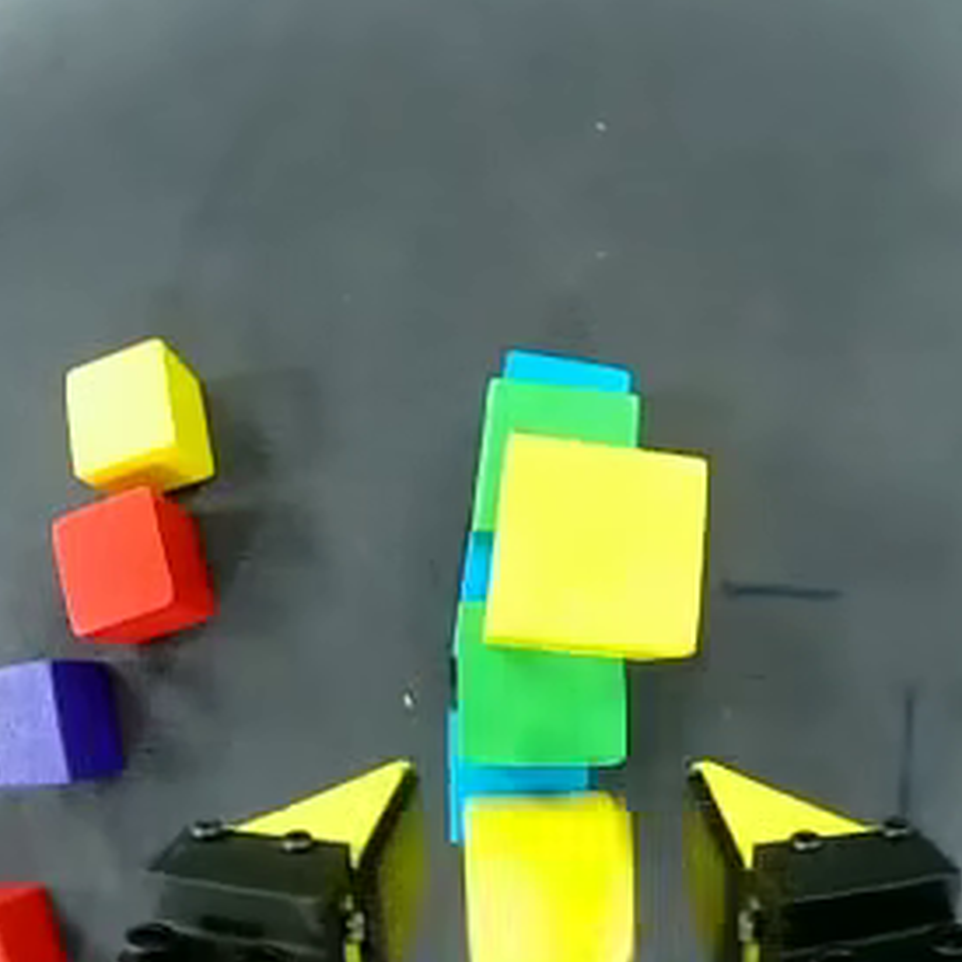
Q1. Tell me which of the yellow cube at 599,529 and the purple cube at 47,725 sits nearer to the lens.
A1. The yellow cube.

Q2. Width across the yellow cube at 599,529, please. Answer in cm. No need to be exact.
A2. 3 centimeters.

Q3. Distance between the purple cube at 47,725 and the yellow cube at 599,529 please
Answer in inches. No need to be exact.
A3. 6 inches.

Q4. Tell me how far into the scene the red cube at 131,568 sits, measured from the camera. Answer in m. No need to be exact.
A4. 0.15 meters.

